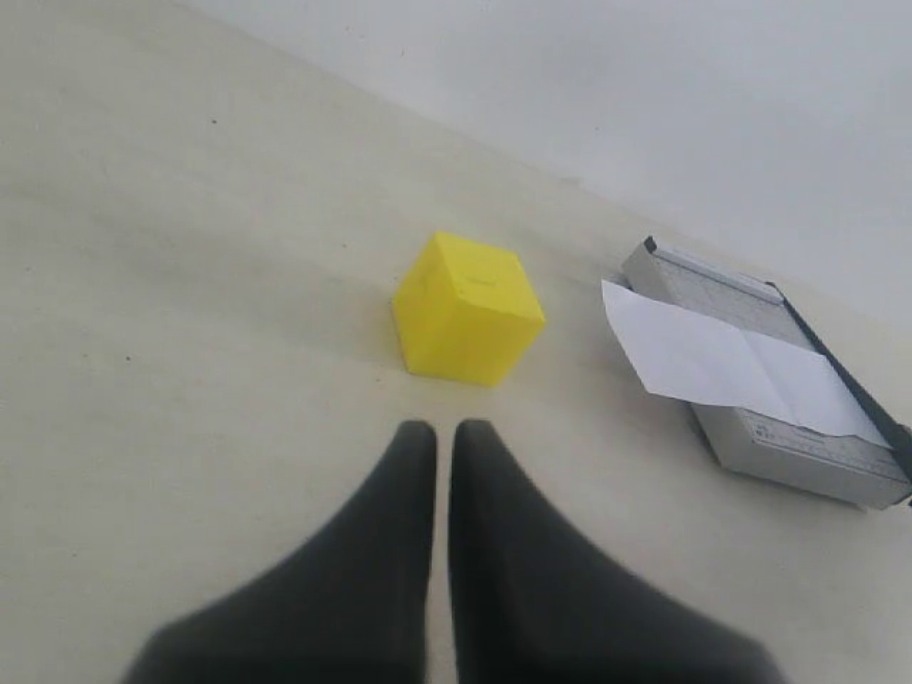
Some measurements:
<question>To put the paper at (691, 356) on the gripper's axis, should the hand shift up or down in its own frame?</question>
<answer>Down.</answer>
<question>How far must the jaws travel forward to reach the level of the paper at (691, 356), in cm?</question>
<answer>~35.3 centimetres.</answer>
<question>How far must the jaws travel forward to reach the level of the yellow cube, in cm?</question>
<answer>~23.9 centimetres.</answer>
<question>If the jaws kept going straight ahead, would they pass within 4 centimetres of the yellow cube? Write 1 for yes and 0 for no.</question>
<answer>0</answer>
